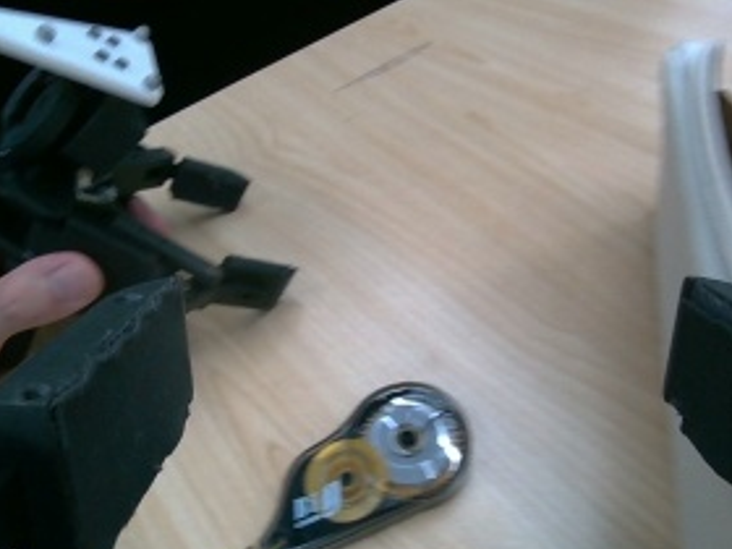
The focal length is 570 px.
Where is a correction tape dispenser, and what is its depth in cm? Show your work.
Position in the image: (364, 471)
Edges: (319, 441), (361, 537)
Span in pixels = sqrt((361 - 319)^2 + (537 - 441)^2) = 105 px
True span: about 3.8 cm
Depth = focal length * true span / span in pixels = 570 * 3.8 / 105 = 20.6 cm
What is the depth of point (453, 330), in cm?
26.4
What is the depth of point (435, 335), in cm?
26.3
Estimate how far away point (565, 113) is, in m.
0.36
